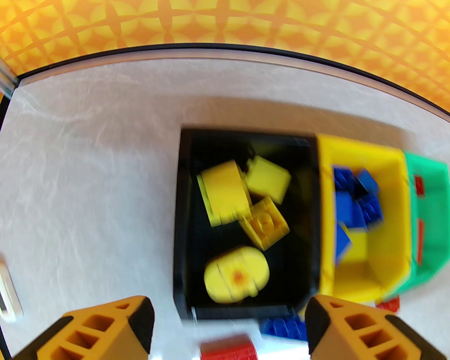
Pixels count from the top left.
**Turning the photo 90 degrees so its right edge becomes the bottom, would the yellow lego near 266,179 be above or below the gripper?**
below

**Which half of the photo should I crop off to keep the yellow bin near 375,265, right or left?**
left

